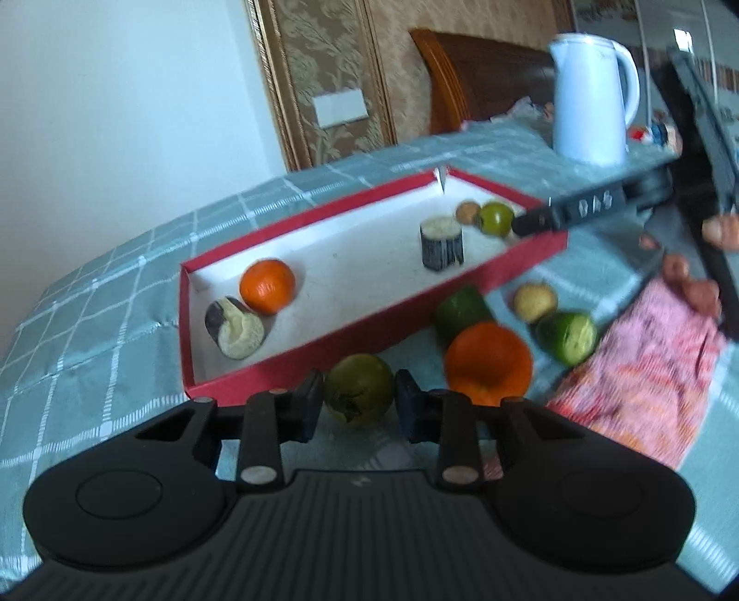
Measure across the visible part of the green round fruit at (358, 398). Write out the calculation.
Real span ≈ 3.1 cm
Endpoints: (358, 353), (358, 424)
Span in pixels = 424 − 353 = 71 px
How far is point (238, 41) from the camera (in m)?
0.680
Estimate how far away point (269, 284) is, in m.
0.245
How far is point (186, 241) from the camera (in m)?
0.454
